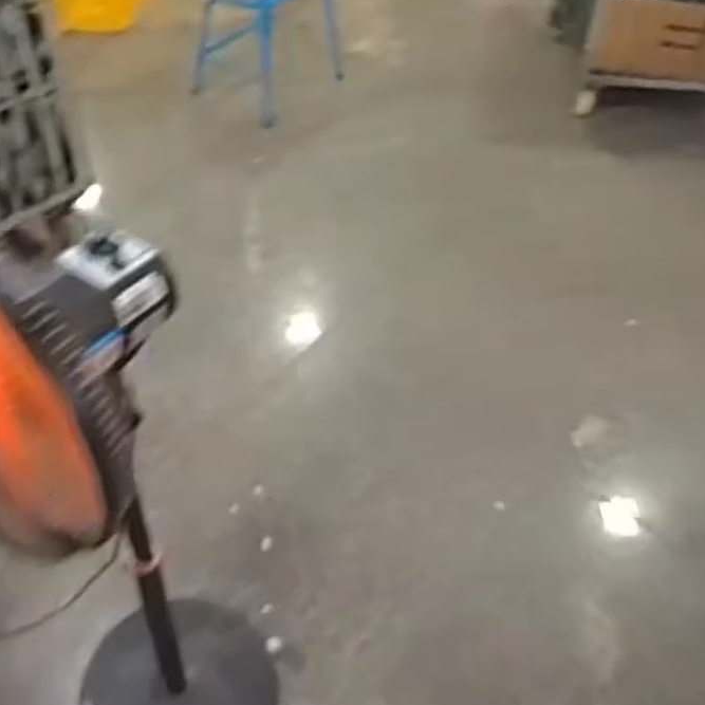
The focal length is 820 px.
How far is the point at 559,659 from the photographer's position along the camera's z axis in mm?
1503

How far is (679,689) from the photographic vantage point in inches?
56.96

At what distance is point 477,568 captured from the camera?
1.698 m

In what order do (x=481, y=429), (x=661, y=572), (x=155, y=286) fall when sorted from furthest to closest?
(x=481, y=429) → (x=661, y=572) → (x=155, y=286)

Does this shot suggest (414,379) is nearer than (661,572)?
No

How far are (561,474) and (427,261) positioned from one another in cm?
57.1

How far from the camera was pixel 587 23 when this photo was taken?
2667 mm

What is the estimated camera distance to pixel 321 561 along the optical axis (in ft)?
5.278

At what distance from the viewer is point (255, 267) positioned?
2.063 m

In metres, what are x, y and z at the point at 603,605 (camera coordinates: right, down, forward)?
(0.461, 0.464, 1.588)

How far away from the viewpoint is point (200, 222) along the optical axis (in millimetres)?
2519

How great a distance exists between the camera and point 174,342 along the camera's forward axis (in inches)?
74.37

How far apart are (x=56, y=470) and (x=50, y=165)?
1516 millimetres

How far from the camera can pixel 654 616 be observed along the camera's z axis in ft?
5.422

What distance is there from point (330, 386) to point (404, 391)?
0.565 ft

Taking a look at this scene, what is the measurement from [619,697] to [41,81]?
1733mm

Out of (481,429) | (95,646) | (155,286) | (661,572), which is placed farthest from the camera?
(481,429)

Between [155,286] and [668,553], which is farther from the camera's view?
[668,553]

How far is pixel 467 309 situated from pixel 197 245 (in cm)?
96.3

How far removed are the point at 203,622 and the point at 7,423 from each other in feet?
3.097

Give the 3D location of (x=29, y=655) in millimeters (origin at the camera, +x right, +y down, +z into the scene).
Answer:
(-590, 550, 1502)

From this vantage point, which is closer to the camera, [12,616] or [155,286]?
[155,286]

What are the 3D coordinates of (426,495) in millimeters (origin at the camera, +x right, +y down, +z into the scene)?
(154, 299, 1775)
